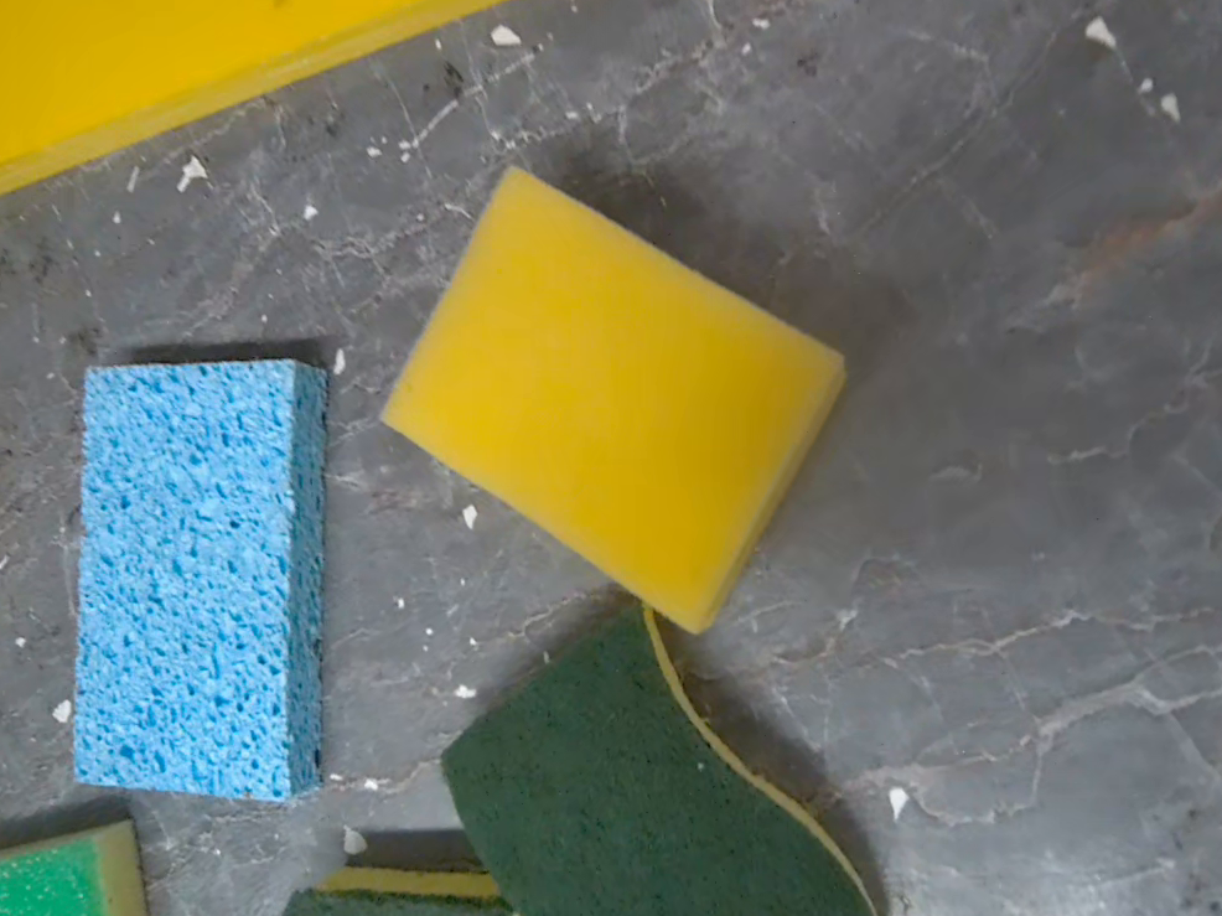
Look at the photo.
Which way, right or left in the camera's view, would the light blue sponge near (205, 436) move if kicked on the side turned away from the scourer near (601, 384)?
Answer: right
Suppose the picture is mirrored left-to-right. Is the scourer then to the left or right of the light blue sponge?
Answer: left
